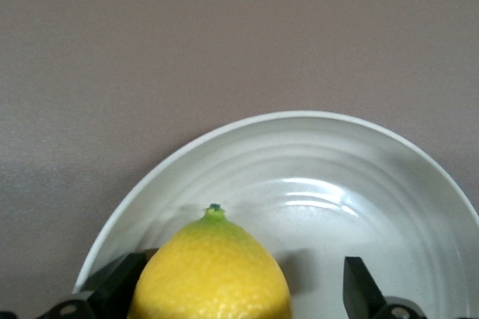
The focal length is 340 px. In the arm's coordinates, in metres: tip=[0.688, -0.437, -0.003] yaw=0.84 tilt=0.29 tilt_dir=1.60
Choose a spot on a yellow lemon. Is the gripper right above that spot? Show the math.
Yellow lemon: at (211, 288)
Where the gripper would land: (245, 272)
Gap right in the picture ≈ -0.019 m
Gap up in the picture ≈ 0.010 m (measured in the arm's xy plane; from this camera angle, the point appears below the landing spot)
Picture right, in the arm's axes = (cos(yaw), sin(yaw)) = (cos(0.84), sin(0.84)) = (0.667, 0.745)
Picture up, in the arm's axes = (-sin(yaw), cos(yaw)) = (-0.745, 0.667)
Move = gap right * picture right + gap up * picture up = -0.019 * (0.667, 0.745) + 0.010 * (-0.745, 0.667) = (-0.020, -0.007) m
New position = tip + move = (0.688, -0.437) + (-0.020, -0.007) = (0.668, -0.444) m
Length of the move = sqrt((-0.020)^2 + (-0.007)^2) = 0.021 m
Lined up (within 0.02 m)? 0.021 >= 0.02, so no
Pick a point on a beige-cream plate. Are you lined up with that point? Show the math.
Beige-cream plate: at (377, 194)
Where the gripper would land: (245, 272)
Gap right in the picture ≈ 0.066 m
Gap up in the picture ≈ 0.036 m
Picture right, in the arm's axes = (cos(yaw), sin(yaw)) = (cos(0.84), sin(0.84)) = (0.667, 0.745)
Picture up, in the arm's axes = (-sin(yaw), cos(yaw)) = (-0.745, 0.667)
Move = gap right * picture right + gap up * picture up = 0.066 * (0.667, 0.745) + 0.036 * (-0.745, 0.667) = (0.017, 0.073) m
New position = tip + move = (0.688, -0.437) + (0.017, 0.073) = (0.705, -0.364) m
Length of the move = sqrt(0.017^2 + 0.073^2) = 0.075 m
Lined up (within 0.02 m)? 0.075 >= 0.02, so no
